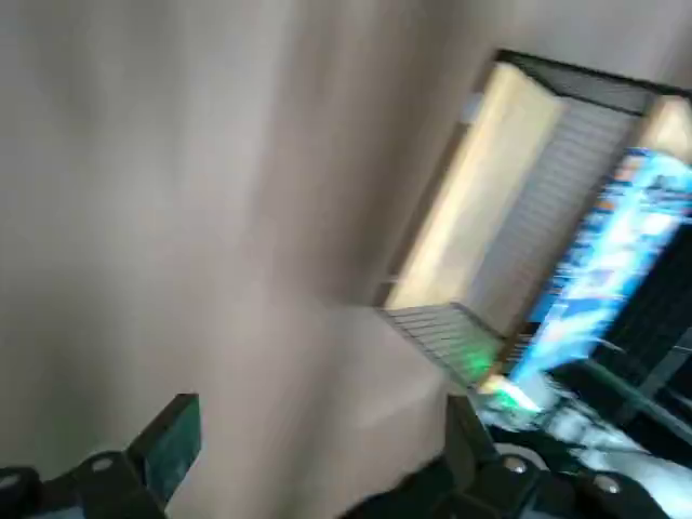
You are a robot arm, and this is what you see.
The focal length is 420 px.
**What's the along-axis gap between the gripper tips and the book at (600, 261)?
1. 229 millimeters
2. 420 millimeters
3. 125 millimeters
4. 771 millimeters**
1

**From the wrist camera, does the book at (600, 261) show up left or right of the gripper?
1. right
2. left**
1

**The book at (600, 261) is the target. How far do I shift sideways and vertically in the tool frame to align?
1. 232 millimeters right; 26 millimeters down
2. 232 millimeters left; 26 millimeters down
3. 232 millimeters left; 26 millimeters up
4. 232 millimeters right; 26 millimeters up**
4

